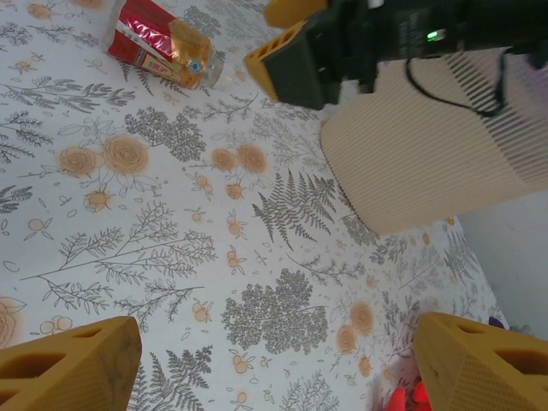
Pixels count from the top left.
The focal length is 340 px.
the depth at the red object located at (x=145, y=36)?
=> 0.319 m
